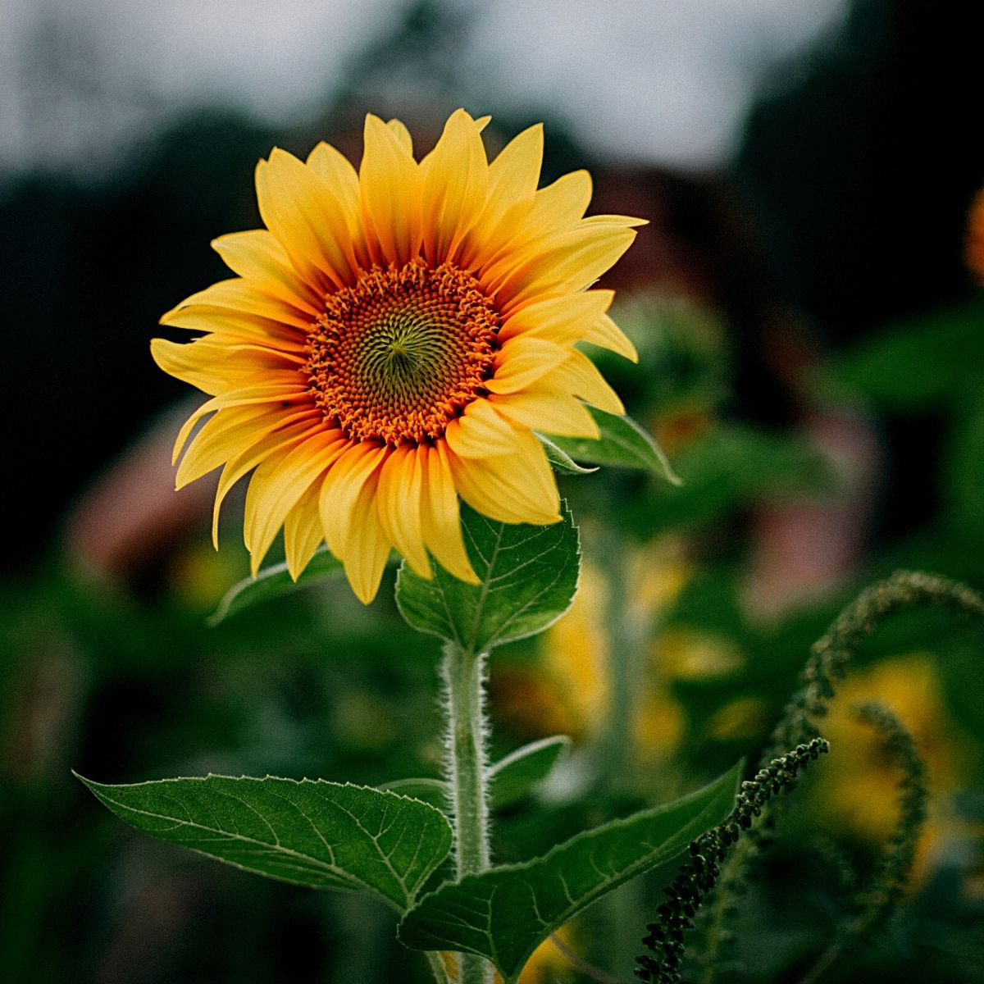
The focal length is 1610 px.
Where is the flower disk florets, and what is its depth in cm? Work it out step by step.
Pixel: (402, 353)
Opposite edges: (323, 412), (482, 293)
Size in pixels = √((482 - 323)² + (412 - 293)²) = 199 px
True size ≈ 5.5 cm
Distance = focal length · true size / size in pixels = 1610 · 5.5 / 199 = 44.5 cm
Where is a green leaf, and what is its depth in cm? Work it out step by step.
Pixel: (293, 828)
Opposite edges: (80, 778), (444, 855)
Size in pixels = √((444 - 80)² + (855 - 778)²) = 372 px
True size ≈ 8.9 cm
Distance = focal length · true size / size in pixels = 1610 · 8.9 / 372 = 38.5 cm
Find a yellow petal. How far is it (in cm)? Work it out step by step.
Pixel: (453, 186)
Opposite edges: (438, 262), (466, 113)
Size in pixels = √((466 - 438)² + (262 - 113)²) = 152 px
True size ≈ 4.1 cm
Distance = focal length · true size / size in pixels = 1610 · 4.1 / 152 = 43.4 cm
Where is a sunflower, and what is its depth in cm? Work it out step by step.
Pixel: (399, 345)
Opposite edges: (215, 538), (576, 172)
Size in pixels = √((576 - 215)² + (538 - 172)²) = 514 px
True size ≈ 13.7 cm
Distance = focal length · true size / size in pixels = 1610 · 13.7 / 514 = 42.9 cm
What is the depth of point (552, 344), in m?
0.392
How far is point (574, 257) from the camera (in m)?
0.414
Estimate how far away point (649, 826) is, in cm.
35.5
